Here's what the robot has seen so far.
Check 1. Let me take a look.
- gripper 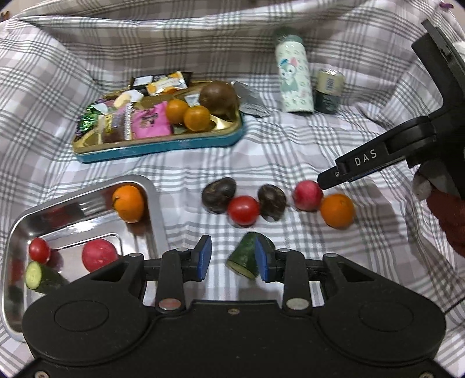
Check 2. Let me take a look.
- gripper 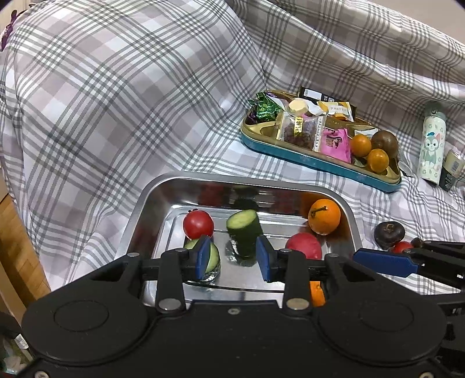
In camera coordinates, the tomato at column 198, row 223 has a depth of 222 millimeters.
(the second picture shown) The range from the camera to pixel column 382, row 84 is 370 millimeters.
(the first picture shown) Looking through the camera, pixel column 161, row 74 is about 405 millimeters away.
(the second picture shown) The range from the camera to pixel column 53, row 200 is 185 millimeters.
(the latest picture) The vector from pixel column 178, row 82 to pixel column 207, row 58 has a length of 80 millimeters.
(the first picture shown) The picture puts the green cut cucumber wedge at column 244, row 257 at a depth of 185 millimeters.
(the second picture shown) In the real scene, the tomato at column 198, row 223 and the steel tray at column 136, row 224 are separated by 66 millimeters, point to point.
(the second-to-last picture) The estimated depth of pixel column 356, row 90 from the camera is 392 millimeters.
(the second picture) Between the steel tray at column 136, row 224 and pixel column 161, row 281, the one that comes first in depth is pixel column 161, row 281.
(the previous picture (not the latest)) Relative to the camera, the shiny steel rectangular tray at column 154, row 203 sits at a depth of 220 millimeters.
